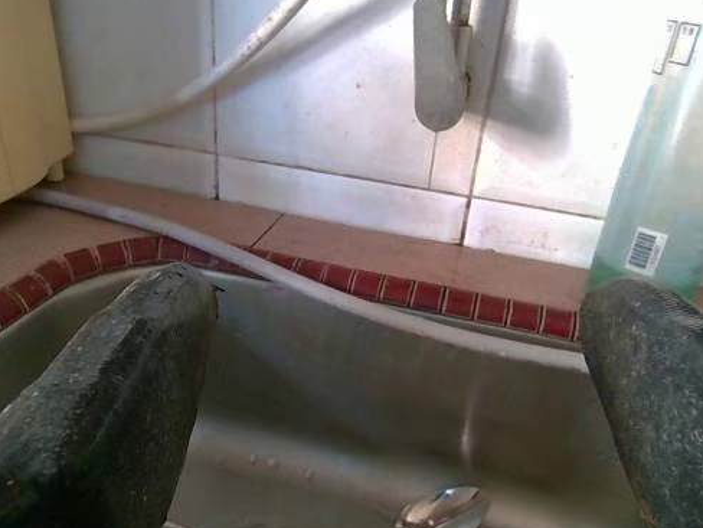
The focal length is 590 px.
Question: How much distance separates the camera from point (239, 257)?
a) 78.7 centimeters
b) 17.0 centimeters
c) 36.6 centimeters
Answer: c) 36.6 centimeters

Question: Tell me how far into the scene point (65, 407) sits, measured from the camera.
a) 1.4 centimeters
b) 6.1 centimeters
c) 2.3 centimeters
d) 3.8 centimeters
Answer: b) 6.1 centimeters

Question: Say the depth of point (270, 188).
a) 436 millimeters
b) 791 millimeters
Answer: a) 436 millimeters

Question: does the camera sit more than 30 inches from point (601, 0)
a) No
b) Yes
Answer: a) No

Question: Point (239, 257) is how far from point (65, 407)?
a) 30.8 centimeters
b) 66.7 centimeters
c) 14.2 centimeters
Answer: a) 30.8 centimeters

